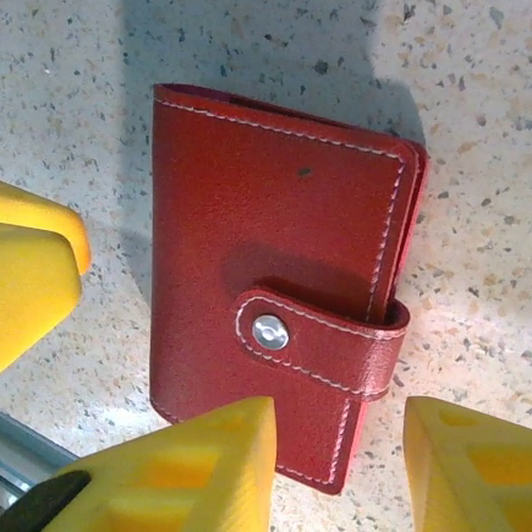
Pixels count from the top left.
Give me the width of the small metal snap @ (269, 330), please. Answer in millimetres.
That'd be about 10 mm.

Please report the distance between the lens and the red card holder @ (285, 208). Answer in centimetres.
The camera is 11.1 cm from the red card holder @ (285, 208).

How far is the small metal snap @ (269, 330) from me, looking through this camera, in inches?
It's 4.7 in away.

